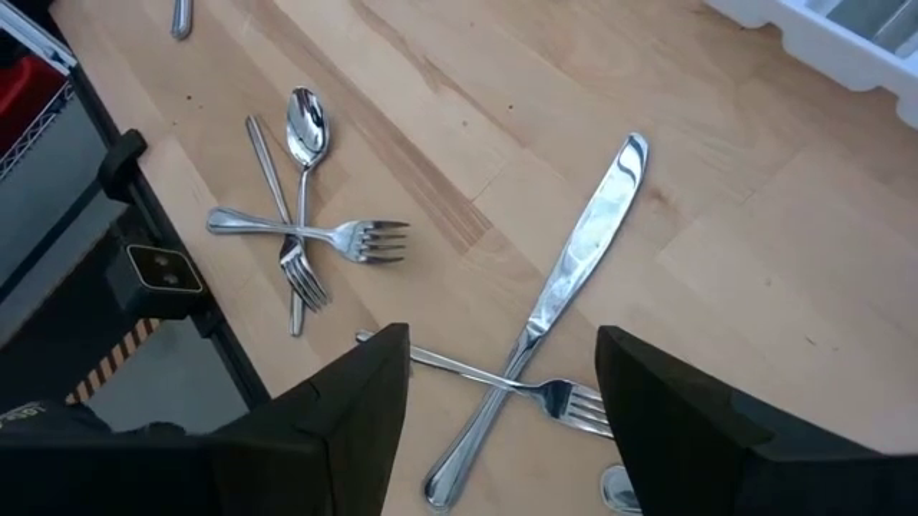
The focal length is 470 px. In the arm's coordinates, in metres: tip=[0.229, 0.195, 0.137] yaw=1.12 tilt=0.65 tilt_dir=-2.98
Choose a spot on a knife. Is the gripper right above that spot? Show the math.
Knife: at (591, 237)
Spot straight below the gripper: (594, 336)
Error right in the image ≈ 0.000 m
Error up in the image ≈ 0.053 m
Image right, in the arm's axes = (cos(yaw), sin(yaw)) = (cos(1.12), sin(1.12)) = (0.436, 0.900)
Image up, in the arm's axes = (-sin(yaw), cos(yaw)) = (-0.900, 0.436)
Move = error right · image right + error up · image up = 0.000 · (0.436, 0.900) + 0.053 · (-0.900, 0.436) = (-0.048, 0.023) m
Target = tip + move = (0.229, 0.195) + (-0.048, 0.023) = (0.181, 0.218) m
Length of the move = √((-0.048)² + 0.023²) = 0.053 m
Lined up (within 0.02 m)? 0.053 ≥ 0.02, so no
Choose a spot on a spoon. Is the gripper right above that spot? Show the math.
Spoon: at (307, 126)
Spot straight below the gripper: (594, 336)
Error right in the image ≈ -0.185 m
Error up in the image ≈ 0.141 m
Image right, in the arm's axes = (cos(yaw), sin(yaw)) = (cos(1.12), sin(1.12)) = (0.436, 0.900)
Image up, in the arm's axes = (-sin(yaw), cos(yaw)) = (-0.900, 0.436)
Move = error right · image right + error up · image up = -0.185 · (0.436, 0.900) + 0.141 · (-0.900, 0.436) = (-0.208, -0.105) m
Target = tip + move = (0.229, 0.195) + (-0.208, -0.105) = (0.021, 0.090) m
Length of the move = √((-0.208)² + (-0.105)²) = 0.233 m
Lined up (within 0.02 m)? 0.233 ≥ 0.02, so no
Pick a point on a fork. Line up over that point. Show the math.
Fork: at (359, 237)
Spot straight below the gripper: (594, 336)
Error right in the image ≈ -0.142 m
Error up in the image ≈ 0.062 m
Image right, in the arm's axes = (cos(yaw), sin(yaw)) = (cos(1.12), sin(1.12)) = (0.436, 0.900)
Image up, in the arm's axes = (-sin(yaw), cos(yaw)) = (-0.900, 0.436)
Move = error right · image right + error up · image up = -0.142 · (0.436, 0.900) + 0.062 · (-0.900, 0.436) = (-0.118, -0.101) m
Target = tip + move = (0.229, 0.195) + (-0.118, -0.101) = (0.111, 0.094) m
Length of the move = √((-0.118)² + (-0.101)²) = 0.155 m
Lined up to begin with (within 0.02 m)? 0.155 ≥ 0.02, so no
